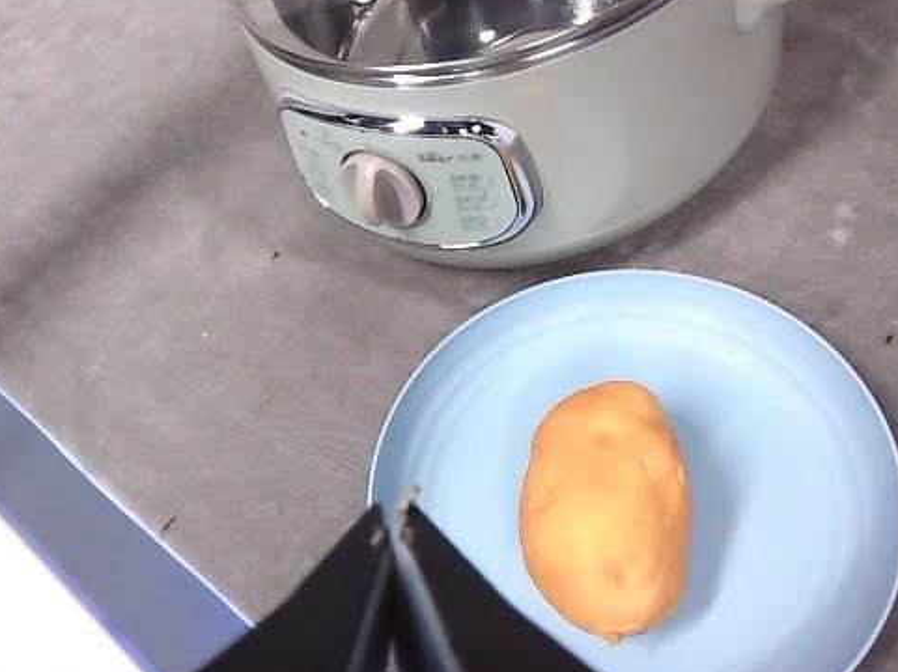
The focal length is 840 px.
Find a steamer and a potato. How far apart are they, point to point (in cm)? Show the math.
Steamer: at (622, 142), depth ≈ 33.9 cm
Potato: at (607, 508), depth ≈ 28.7 cm
Difference in the image plane ≈ 14.0 cm
Depth difference = 33.9 - 28.7 = 5.2 cm
Straight-line distance = √(difference in the image plane² + depth difference²) = √(14.0² + 5.2²) = 14.9 cm
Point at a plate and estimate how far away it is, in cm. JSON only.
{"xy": [799, 478], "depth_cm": 32.8}
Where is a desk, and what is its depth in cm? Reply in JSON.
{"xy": [99, 273], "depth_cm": 50.9}
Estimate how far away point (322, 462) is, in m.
0.400
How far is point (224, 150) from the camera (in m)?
0.532
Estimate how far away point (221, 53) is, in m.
0.583
